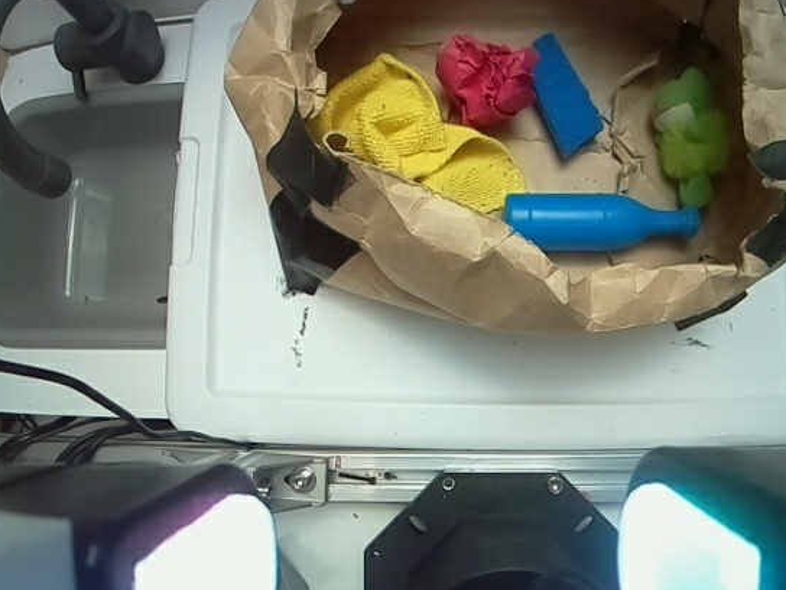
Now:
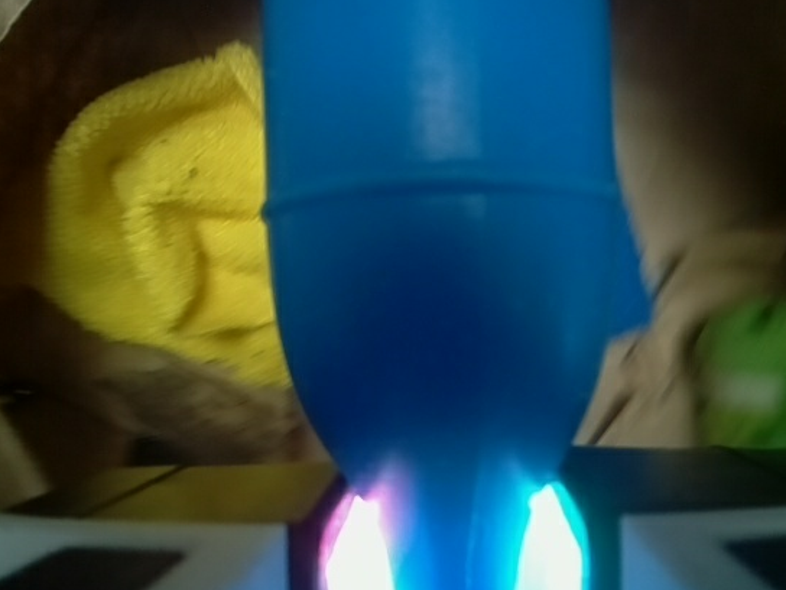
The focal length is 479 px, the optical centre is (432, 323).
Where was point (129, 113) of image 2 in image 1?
[346, 94]
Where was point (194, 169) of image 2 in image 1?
[383, 105]
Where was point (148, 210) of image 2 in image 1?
[372, 126]
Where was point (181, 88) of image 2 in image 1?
[366, 78]
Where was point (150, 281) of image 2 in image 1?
[382, 155]
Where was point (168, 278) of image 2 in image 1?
[388, 153]
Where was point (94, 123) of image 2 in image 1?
[332, 102]
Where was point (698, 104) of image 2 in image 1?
[589, 19]
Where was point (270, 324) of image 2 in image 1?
[435, 171]
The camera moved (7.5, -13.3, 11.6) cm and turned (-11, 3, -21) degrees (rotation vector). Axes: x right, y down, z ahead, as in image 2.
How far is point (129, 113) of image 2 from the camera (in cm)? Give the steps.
Match in image 1: (346, 94)
Lens distortion: too large to triangulate
Estimated depth ≈ 11.6 cm
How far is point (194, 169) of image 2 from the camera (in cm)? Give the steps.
Match in image 1: (383, 105)
Lens distortion: small
With the camera's turn undone = (383, 105) rotated by (11, -3, 21) degrees = (460, -26)
Disparity in x = 460 − 194 = 266 px
Pixels from centre = 460 − 432 = 28 px
Depth = (focal length × move right − pixels from centre × move ahead) ÷ disparity = (479 × 7.5 − 28 × 11.6) ÷ 266 = (3592.5 − 324.8) ÷ 266 = 3267.7 ÷ 266 = 12.3 cm
